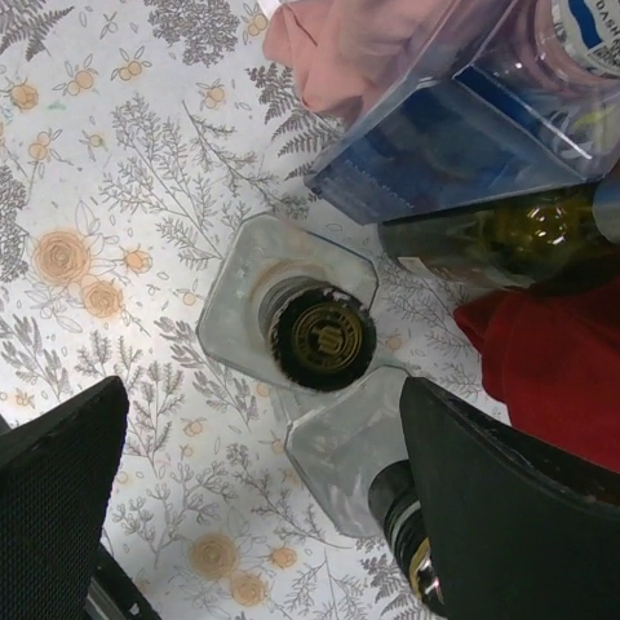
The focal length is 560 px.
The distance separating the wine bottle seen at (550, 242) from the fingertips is 151 mm.
